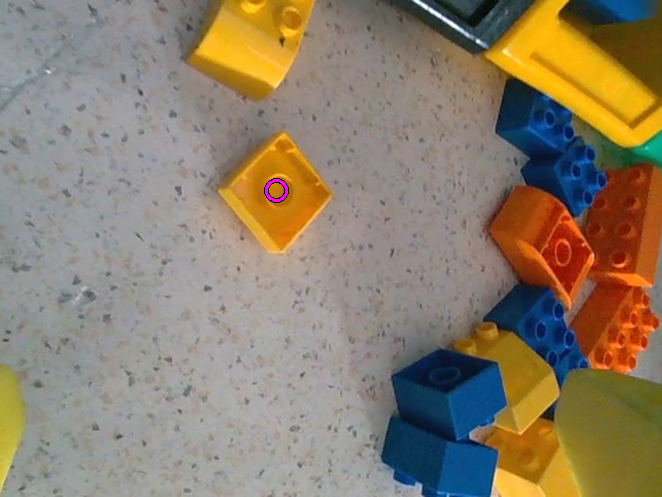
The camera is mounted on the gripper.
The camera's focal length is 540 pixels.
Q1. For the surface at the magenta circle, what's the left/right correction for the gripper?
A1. 0.4 cm left.

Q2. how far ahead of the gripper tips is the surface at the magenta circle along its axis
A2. Approximately 10.5 cm.

